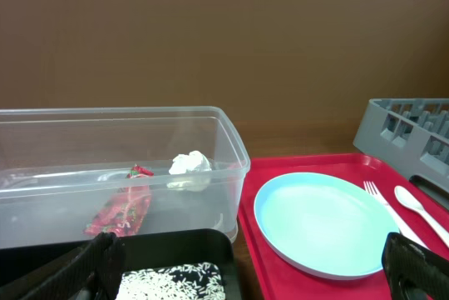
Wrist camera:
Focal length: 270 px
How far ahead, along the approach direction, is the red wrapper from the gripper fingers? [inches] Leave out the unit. 5.1
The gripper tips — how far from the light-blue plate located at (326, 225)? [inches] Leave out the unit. 11.1
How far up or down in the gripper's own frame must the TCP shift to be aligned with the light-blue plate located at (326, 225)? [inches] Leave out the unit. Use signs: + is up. -6.7
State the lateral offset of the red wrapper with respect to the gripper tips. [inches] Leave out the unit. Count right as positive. -5.0
